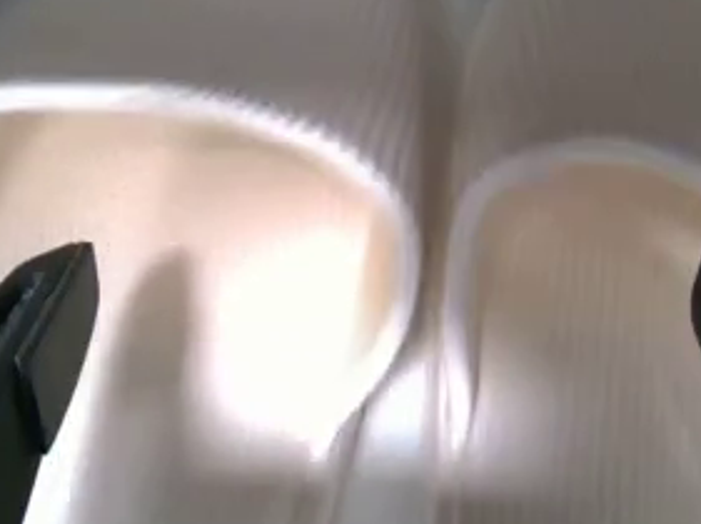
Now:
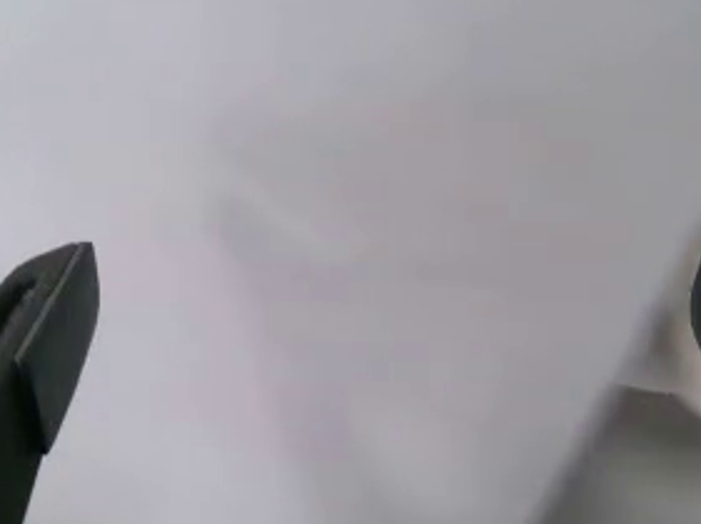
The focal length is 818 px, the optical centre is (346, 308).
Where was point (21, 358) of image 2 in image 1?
on the gripper
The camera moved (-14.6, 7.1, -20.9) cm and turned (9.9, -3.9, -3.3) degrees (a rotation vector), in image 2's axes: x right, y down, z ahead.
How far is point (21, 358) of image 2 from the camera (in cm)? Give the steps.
In image 1: it moves with the camera, so can't triangulate
Depth ≈ 9.6 cm
